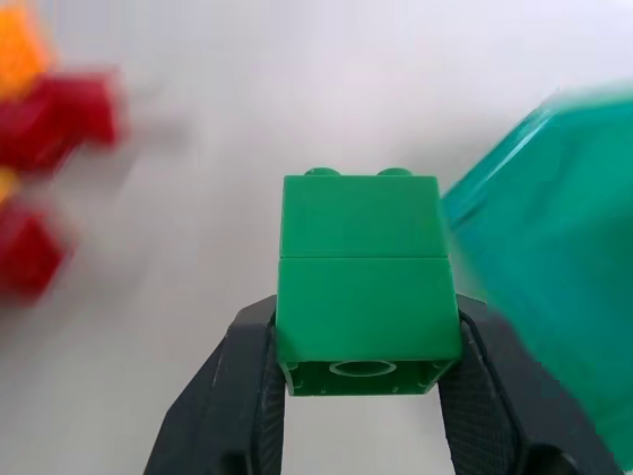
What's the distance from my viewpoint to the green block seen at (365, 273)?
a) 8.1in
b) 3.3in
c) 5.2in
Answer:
b
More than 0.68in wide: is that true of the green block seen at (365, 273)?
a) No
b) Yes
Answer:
b
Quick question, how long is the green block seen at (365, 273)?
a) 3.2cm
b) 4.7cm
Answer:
b
